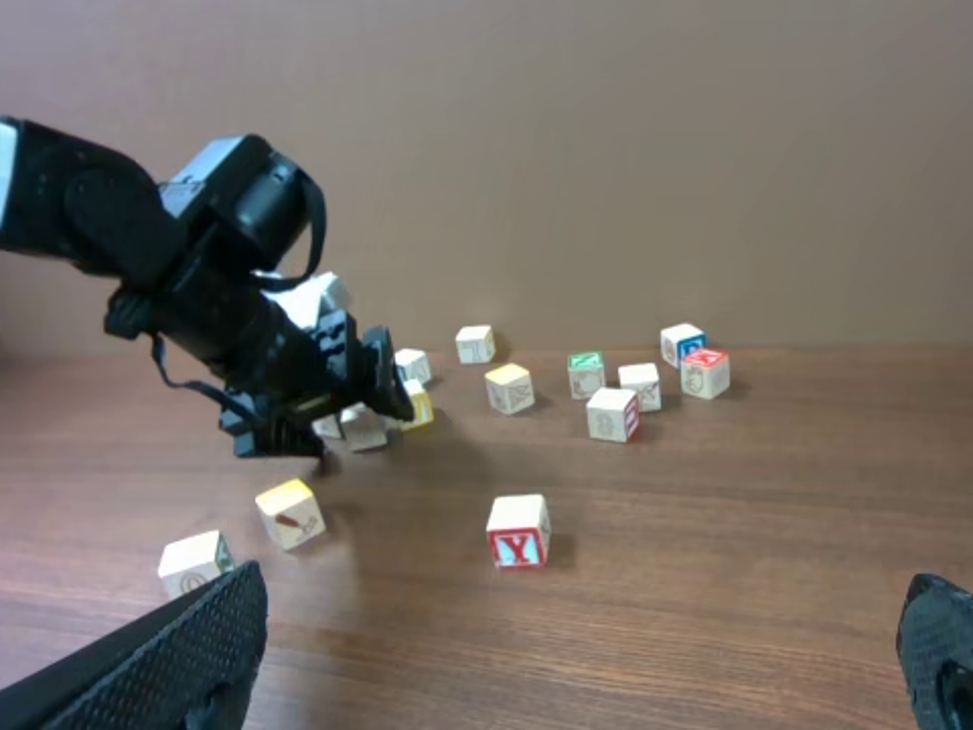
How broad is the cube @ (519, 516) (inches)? 1.4 inches
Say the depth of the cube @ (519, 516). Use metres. 0.382 metres
